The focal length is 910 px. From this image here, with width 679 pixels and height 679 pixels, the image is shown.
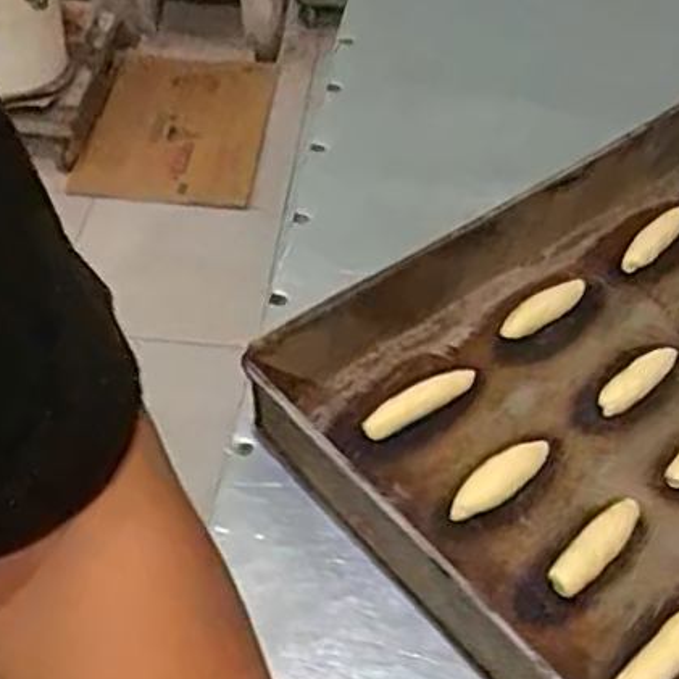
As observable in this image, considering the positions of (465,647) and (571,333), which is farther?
(571,333)

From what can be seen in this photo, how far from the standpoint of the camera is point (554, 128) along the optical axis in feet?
4.82

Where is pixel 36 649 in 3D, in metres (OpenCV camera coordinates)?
(-0.088, 0.091, 0.268)

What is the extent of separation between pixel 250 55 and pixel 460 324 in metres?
1.95

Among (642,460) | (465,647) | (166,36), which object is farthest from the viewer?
(166,36)

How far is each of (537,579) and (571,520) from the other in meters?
0.04

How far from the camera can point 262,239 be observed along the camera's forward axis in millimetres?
2013

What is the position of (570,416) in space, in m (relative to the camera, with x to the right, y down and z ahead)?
(0.132, 0.044, 0.510)

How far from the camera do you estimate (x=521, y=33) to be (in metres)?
1.31

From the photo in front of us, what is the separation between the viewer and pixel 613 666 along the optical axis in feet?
1.34

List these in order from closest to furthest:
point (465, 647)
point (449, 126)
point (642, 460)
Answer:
point (465, 647), point (642, 460), point (449, 126)

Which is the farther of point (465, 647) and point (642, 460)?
point (642, 460)

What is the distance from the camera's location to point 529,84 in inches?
55.58

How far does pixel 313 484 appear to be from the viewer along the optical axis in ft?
1.57

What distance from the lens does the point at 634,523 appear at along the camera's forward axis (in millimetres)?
463

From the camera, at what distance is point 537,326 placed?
55.0 centimetres

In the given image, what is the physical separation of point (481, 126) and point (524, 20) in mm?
311

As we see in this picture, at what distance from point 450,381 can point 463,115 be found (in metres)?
1.15

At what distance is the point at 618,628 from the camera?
42.4 cm

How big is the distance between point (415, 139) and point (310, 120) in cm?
34.8

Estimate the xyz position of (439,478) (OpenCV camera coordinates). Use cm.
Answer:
(5.3, 7.3, 47.6)

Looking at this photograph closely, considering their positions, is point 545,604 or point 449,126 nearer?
point 545,604

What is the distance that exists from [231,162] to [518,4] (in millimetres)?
923
